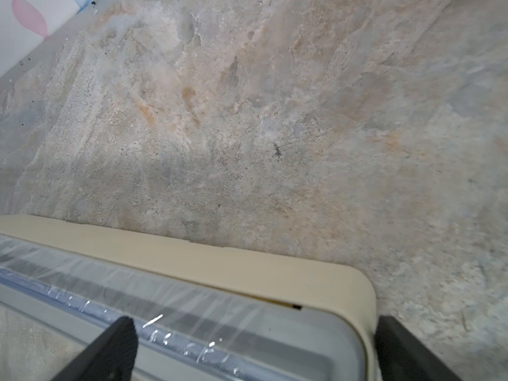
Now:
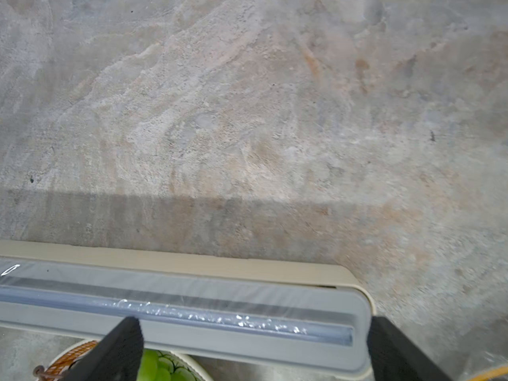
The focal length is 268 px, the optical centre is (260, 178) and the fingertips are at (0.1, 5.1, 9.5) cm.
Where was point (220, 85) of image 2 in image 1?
[85, 166]
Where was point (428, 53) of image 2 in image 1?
[249, 47]
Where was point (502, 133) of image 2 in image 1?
[361, 112]
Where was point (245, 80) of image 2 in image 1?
[101, 154]
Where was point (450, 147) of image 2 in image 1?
[300, 156]
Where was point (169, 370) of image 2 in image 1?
out of view
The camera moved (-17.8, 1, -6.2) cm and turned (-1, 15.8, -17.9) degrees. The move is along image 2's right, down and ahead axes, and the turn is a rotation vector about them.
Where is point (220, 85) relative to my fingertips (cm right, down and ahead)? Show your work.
Match in image 1: (85, 166)
Lens distortion: small
With the camera's turn undone = (85, 166) rotated by (1, -15.8, 17.9) degrees = (-29, 76)
Shift in x = -29 − 220 = -249 px
Pixels from centre = -29 − 260 = -289 px
Depth = (focal length × move right − pixels from centre × move ahead) ÷ shift = (268 × (-17.8) − (-289) × (-6.2)) ÷ (-249) = (-4770.4 − 1791.8) ÷ (-249) = -6562.2 ÷ (-249) = 26.4 cm
Right of the camera ≈ -4.0 cm
Down from the camera ≈ -8.5 cm
From the fingertips = (right, down, depth) − fingertips = (-4.0, -8.5, 26.4) − (0.1, 5.1, 9.5) = (-4.1, -13.6, 16.9) cm
Between the fingers? no
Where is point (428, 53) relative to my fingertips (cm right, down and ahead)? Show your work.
Match in image 1: (249, 47)
Lens distortion: small
With the camera's turn undone = (249, 47) rotated by (1, -15.8, 17.9) degrees = (217, 29)
Shift in x = 217 − 428 = -211 px
Pixels from centre = 217 − 260 = -43 px
Depth = (focal length × move right − pixels from centre × move ahead) ÷ shift = (268 × (-17.8) − (-43) × (-6.2)) ÷ (-211) = (-4770.4 − 266.6) ÷ (-211) = -5037 ÷ (-211) = 23.9 cm
Right of the camera ≈ 15.1 cm
Down from the camera ≈ -10.4 cm
From the fingertips = (right, down, depth) − fingertips = (15.1, -10.4, 23.9) − (0.1, 5.1, 9.5) = (15.0, -15.5, 14.4) cm
Between the fingers? no
